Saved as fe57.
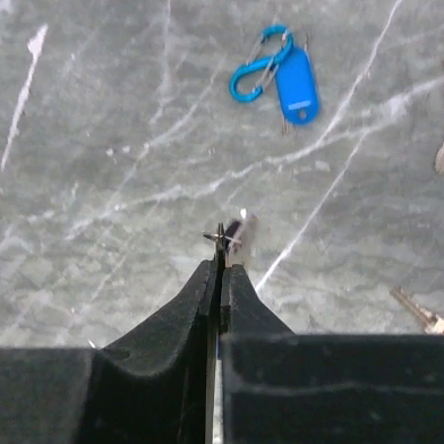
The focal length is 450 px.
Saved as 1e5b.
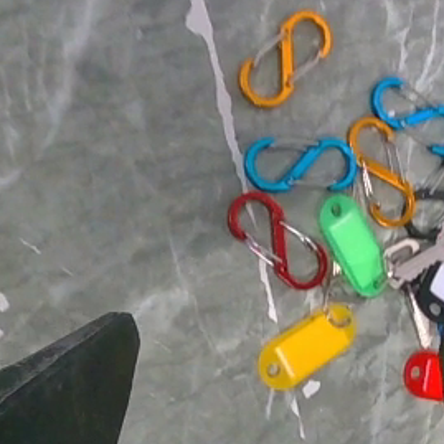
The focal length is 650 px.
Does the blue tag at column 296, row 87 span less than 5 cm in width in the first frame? Yes
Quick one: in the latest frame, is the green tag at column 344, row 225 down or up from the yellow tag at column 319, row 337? Up
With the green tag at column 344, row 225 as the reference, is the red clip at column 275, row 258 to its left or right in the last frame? Left
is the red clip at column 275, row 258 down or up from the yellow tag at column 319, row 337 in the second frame Up
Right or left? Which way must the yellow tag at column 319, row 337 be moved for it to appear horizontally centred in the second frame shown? Left
